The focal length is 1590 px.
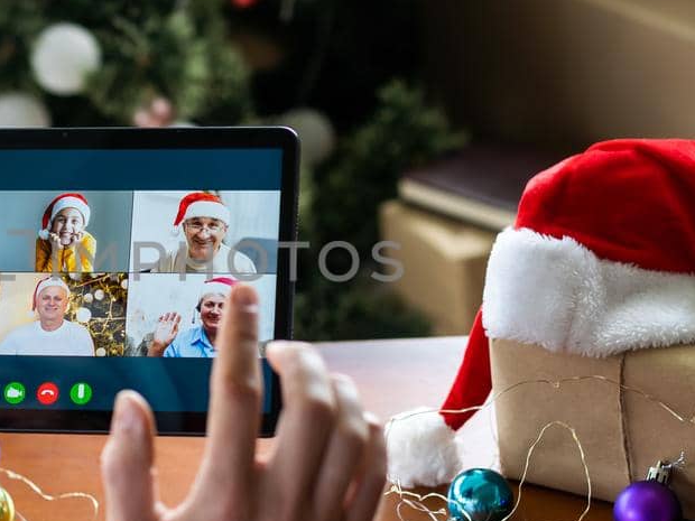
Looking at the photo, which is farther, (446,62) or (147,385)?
(446,62)

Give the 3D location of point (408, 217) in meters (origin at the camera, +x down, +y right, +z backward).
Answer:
(-0.06, 0.09, -2.41)

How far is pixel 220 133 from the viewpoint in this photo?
0.98 meters

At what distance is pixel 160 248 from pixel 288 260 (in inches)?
3.2

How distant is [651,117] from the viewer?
8.05ft

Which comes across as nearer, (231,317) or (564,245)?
(231,317)

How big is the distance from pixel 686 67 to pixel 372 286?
1.83ft

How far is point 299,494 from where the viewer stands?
0.70 meters

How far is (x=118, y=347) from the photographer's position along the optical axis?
96cm

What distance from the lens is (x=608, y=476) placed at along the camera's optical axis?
1066mm

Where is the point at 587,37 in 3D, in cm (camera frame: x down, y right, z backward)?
(-34, 37, -252)

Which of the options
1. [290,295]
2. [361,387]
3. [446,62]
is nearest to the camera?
[290,295]

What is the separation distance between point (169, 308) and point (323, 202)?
1550 mm

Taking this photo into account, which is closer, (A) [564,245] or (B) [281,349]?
(B) [281,349]

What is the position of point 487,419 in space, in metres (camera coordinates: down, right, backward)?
(0.12, 0.10, -1.19)

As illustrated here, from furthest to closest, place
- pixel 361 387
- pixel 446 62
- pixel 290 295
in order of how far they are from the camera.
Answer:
pixel 446 62
pixel 361 387
pixel 290 295

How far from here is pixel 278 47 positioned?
2.70 metres

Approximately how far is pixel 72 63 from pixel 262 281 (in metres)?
1.21

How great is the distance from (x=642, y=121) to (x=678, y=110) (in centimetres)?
9

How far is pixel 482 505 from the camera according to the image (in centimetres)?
103

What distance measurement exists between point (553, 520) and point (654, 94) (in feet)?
4.80

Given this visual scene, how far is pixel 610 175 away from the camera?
108 centimetres

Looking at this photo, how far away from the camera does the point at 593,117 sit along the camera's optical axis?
8.42 ft
